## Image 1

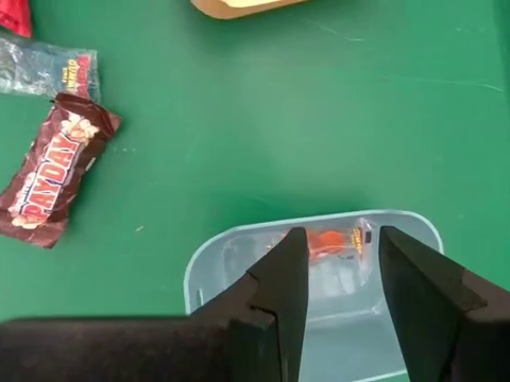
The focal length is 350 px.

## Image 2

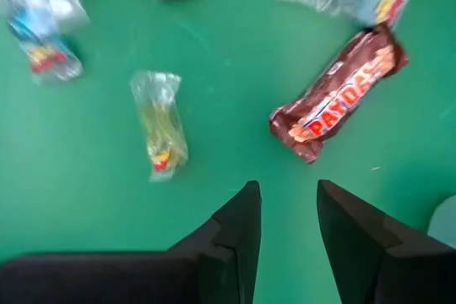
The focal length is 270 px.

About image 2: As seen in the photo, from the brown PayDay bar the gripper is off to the left.
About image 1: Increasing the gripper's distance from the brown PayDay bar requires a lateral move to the right.
